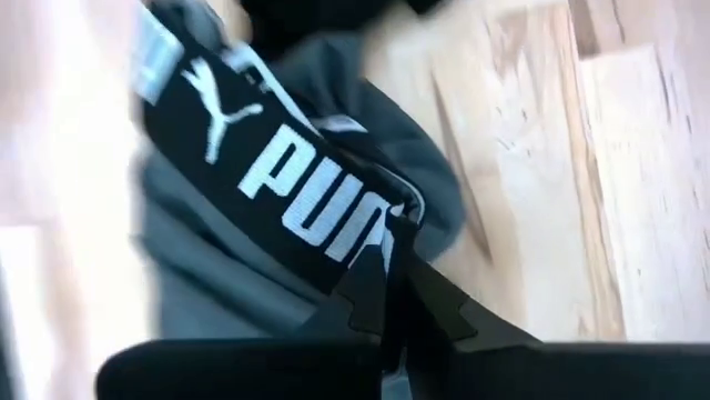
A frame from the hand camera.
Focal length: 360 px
[request] Judging by depth only, is the spot at pixel 555,358 nearer to the viewer than the spot at pixel 700,302? Yes or no?
[reply] Yes
[request] how far the spot at pixel 555,358 from the spot at pixel 605,301
(in cm)
[reply] 18.2 centimeters
[request] does the spot at pixel 605,301 sit further than 43 centimeters away from the lens
Yes or no?
[reply] No
[request] Estimate the distance from the camera to the spot at pixel 99,141. (in cm)
[reply] 21.3 centimeters
[request] How much is the distance from the spot at pixel 99,141 to the spot at pixel 465,221? (in cm)
[reply] 21.8 centimeters
[request] Pick the farther one: the spot at pixel 42,293 or the spot at pixel 554,331.
[reply] The spot at pixel 42,293
[request] Estimate depth: the spot at pixel 465,221. (in cm)
[reply] 18.6 centimeters
